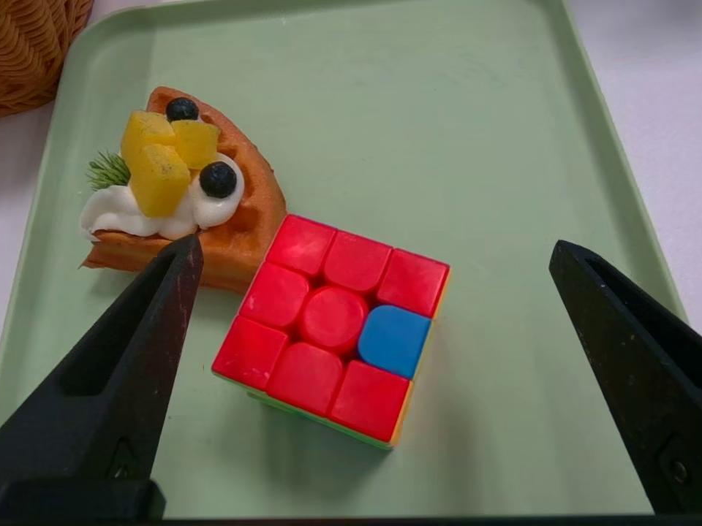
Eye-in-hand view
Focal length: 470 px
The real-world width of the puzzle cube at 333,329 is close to 5.6 centimetres.
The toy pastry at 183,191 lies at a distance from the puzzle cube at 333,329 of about 7.8 centimetres.
